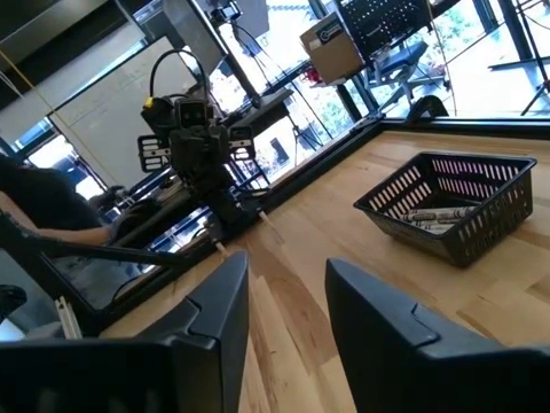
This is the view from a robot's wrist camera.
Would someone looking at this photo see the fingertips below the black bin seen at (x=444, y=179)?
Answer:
yes
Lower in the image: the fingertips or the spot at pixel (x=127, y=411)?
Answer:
the spot at pixel (x=127, y=411)
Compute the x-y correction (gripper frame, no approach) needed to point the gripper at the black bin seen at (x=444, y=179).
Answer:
right 199 millimetres and down 65 millimetres
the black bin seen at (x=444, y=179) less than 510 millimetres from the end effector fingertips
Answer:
yes
